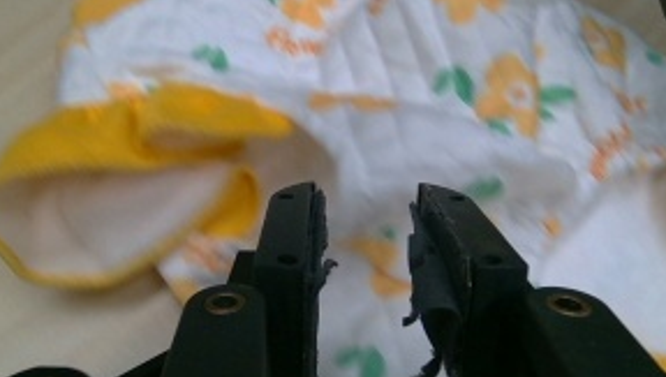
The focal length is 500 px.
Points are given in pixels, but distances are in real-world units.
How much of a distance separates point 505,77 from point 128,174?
0.415ft

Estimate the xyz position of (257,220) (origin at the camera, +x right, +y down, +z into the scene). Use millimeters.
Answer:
(-22, 9, 144)

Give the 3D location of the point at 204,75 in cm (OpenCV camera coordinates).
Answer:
(-4.2, -3.7, 16.4)

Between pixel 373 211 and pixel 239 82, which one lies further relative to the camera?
pixel 239 82

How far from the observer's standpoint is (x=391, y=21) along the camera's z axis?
7.07 inches

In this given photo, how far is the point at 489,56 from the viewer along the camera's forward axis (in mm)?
177

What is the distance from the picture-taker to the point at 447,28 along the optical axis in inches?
7.01

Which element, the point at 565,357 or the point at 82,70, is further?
the point at 82,70

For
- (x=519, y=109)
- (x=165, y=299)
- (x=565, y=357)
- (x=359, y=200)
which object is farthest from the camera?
(x=519, y=109)

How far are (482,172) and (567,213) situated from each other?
5.2cm

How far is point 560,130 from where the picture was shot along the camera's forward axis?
0.570 feet

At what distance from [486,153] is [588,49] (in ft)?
0.32

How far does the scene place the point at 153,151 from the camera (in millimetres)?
139

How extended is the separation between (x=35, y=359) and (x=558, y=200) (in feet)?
0.53

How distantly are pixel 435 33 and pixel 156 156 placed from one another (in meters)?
0.10

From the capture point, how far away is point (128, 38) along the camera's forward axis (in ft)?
0.56

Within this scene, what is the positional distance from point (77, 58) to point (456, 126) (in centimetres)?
12.4

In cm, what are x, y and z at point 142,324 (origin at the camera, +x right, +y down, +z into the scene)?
(-5.4, 3.9, 14.0)

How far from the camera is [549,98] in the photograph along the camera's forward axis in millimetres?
178

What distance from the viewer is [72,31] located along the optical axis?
173mm

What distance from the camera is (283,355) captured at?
0.251ft

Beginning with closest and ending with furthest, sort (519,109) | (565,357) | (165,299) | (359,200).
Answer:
(565,357) → (359,200) → (165,299) → (519,109)

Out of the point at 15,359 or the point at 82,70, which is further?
the point at 82,70
